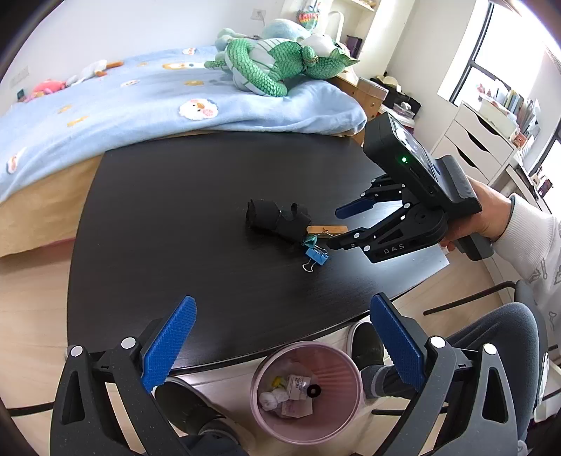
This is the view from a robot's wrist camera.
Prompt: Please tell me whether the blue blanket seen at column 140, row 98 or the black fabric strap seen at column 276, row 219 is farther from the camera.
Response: The farther one is the blue blanket.

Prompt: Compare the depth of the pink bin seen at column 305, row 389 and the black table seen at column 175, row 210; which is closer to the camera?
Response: The black table is nearer.

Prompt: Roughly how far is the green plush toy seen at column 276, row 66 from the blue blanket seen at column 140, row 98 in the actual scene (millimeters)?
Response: Roughly 377 mm.

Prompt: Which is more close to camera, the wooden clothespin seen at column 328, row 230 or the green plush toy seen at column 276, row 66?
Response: The wooden clothespin, I think.

